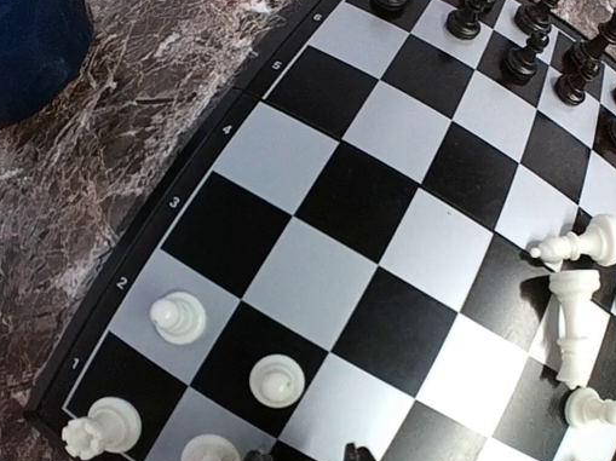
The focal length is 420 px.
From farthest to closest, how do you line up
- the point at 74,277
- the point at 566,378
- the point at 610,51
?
the point at 610,51 → the point at 74,277 → the point at 566,378

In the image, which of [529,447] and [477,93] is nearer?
[529,447]

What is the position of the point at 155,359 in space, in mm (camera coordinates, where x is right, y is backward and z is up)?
(-47, -119, -40)

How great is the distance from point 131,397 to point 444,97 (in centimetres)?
15.5

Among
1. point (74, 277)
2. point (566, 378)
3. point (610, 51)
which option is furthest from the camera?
point (610, 51)

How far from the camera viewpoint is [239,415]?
11.6cm

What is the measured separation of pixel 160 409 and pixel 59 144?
4.59 inches

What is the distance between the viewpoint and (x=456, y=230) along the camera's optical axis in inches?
5.38

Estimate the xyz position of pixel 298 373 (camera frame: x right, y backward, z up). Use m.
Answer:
(-0.003, -0.117, -0.042)

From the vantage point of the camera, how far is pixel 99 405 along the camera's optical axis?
0.107 m

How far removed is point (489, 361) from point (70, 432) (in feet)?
0.421

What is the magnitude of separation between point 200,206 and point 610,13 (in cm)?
29.3

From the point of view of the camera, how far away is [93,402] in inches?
4.44

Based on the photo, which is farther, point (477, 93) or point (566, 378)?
point (477, 93)

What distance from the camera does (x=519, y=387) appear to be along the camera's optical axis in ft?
0.404

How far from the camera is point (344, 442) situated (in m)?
0.115

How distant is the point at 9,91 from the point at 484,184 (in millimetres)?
191

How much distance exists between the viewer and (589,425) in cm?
12.0

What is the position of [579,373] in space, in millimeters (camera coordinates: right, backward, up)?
(94, -116, -48)

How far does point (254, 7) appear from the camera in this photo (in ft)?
0.584

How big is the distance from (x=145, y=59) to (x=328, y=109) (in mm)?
89

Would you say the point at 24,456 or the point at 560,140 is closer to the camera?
the point at 24,456

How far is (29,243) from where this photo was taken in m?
0.141
